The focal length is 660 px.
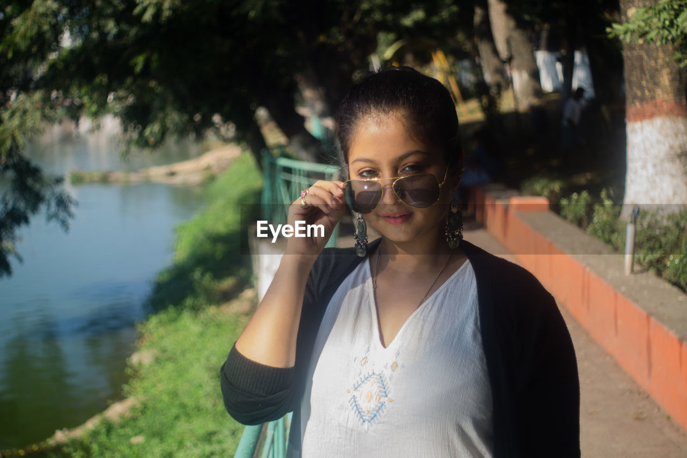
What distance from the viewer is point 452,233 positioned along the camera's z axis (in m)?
1.45

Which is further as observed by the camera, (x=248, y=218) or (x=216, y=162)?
(x=216, y=162)

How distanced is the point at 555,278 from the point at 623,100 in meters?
7.20

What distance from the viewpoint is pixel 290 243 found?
143 centimetres

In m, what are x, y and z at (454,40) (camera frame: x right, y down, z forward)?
(3.69, -6.27, 21.95)

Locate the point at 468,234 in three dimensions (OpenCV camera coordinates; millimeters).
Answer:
(1194, 56, 6285)

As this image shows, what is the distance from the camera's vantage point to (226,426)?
19.2 ft

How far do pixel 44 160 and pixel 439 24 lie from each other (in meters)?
23.8

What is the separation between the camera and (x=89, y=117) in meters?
9.28

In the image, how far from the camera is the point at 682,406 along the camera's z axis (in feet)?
10.2

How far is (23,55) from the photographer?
26.1 ft

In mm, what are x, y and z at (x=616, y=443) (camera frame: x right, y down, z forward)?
(1293, 1017, 3125)

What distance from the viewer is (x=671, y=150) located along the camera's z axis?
532cm

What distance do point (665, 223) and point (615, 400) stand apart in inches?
85.5

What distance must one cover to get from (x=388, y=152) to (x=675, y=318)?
103 inches

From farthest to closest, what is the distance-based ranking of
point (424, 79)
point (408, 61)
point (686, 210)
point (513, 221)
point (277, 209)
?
point (408, 61) → point (277, 209) → point (513, 221) → point (686, 210) → point (424, 79)

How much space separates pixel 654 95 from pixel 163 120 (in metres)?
6.33

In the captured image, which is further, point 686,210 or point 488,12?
point 488,12

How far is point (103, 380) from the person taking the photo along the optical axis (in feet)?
30.8

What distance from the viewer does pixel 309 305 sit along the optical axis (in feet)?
4.81

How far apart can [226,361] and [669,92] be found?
498 cm

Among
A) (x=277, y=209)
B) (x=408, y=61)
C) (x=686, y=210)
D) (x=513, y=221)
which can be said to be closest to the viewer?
(x=686, y=210)

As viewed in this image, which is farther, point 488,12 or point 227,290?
point 488,12
